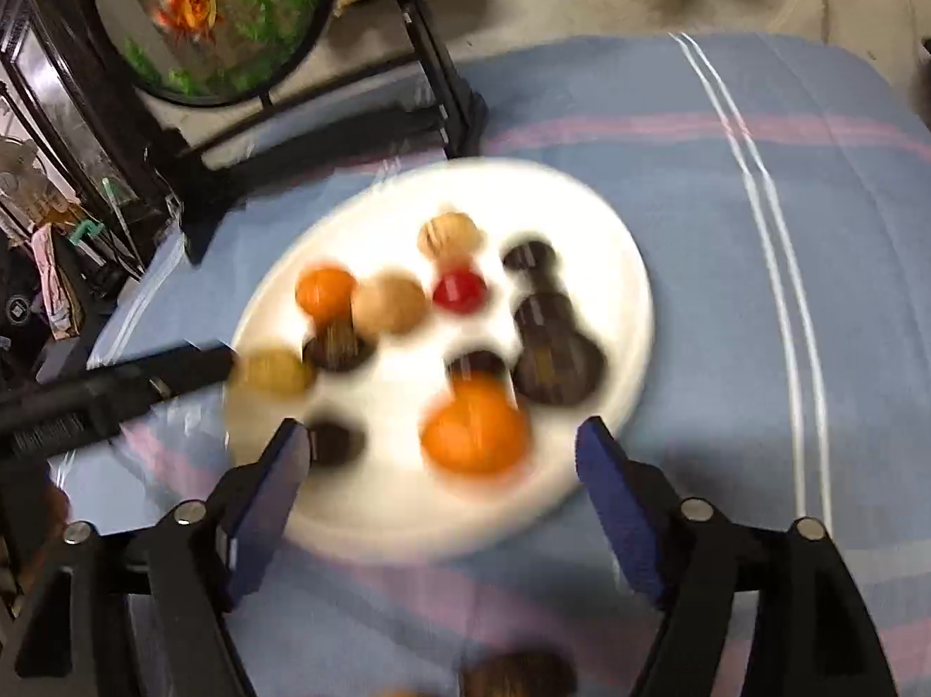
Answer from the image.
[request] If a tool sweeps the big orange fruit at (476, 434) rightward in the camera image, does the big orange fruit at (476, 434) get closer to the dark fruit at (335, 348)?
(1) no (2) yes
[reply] (1)
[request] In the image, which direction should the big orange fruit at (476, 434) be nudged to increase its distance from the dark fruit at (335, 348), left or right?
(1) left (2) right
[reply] (2)
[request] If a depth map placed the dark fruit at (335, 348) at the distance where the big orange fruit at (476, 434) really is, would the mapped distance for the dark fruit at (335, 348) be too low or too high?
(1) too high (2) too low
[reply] (2)
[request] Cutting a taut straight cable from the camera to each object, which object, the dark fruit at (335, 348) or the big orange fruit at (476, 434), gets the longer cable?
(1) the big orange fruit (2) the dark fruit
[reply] (2)
